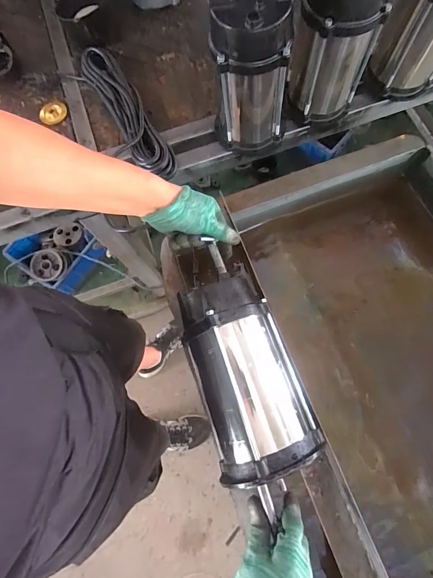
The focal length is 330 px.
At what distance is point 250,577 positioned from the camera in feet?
1.25

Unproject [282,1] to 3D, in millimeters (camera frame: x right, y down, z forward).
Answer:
(89, -384, 405)

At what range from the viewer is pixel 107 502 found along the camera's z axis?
1.544 feet

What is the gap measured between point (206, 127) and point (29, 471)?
2.091ft

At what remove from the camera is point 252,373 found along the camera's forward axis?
17.33 inches

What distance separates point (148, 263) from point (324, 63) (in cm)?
75.7

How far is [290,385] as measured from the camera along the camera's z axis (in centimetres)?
45.4

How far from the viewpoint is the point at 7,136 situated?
335 millimetres

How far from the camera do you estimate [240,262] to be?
602 millimetres

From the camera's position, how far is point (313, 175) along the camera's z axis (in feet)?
2.06

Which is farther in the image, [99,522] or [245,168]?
[245,168]

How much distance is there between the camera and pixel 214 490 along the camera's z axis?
126.5cm

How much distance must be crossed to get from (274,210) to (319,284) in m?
0.23

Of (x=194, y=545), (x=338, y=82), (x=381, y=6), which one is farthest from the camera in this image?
(x=194, y=545)

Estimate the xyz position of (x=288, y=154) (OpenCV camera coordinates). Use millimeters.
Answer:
(343, -641, 1496)

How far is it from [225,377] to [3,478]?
25.0 cm

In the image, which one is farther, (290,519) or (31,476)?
(290,519)

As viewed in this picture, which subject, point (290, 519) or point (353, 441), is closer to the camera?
point (290, 519)

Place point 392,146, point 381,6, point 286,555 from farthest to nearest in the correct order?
point 392,146 → point 381,6 → point 286,555

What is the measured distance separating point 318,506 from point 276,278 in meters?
0.37

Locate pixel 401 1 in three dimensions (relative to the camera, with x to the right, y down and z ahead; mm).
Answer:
(348, -540, 565)

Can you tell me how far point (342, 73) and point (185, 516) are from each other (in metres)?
1.40

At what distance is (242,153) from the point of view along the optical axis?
0.66 m
